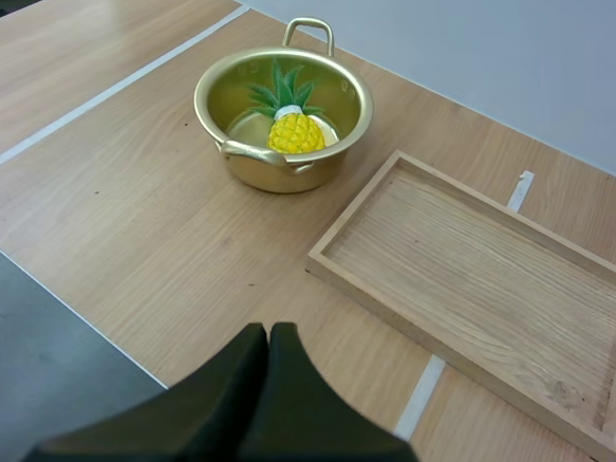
what depth is the wooden tray seen at (339, 248) at
Use inches. Tell me briefly.
=> Depth: 14.3 inches.
Find the real distance, not the image one, between the golden pot seen at (282, 176) and the wooden tray seen at (339, 248). Use inches. Tell me briefly.
=> Close to 3.2 inches.
Judging from the image, how far is the bench seen at (134, 236) from the pineapple seen at (297, 132)? Use inches. Tell me briefly.
=> That's roughly 6.8 inches.
What is the direct line distance between the point at (423, 152) and the point at (365, 220)? Use inches. Tell me briefly.
=> It comes to 5.0 inches.
I'd like the distance from the camera to the point at (365, 220). Use inches. Tell me briefly.
=> The depth is 15.1 inches.
Range to the bench seen at (134, 236)? Use inches. Tell me briefly.
=> Approximately 14.4 inches.
